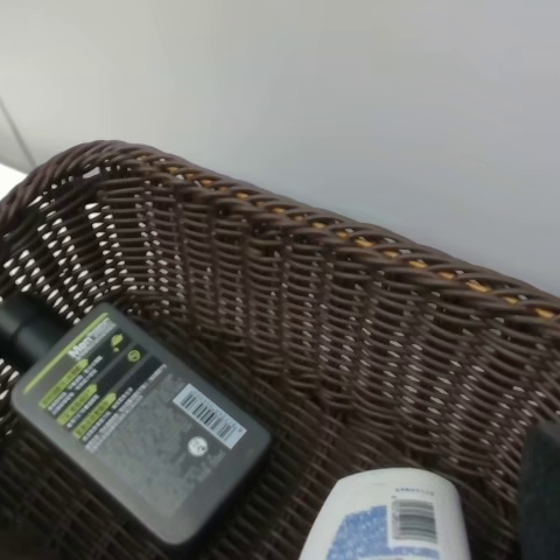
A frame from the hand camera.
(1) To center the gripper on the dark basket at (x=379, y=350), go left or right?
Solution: Right
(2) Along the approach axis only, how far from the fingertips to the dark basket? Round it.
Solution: 17 centimeters
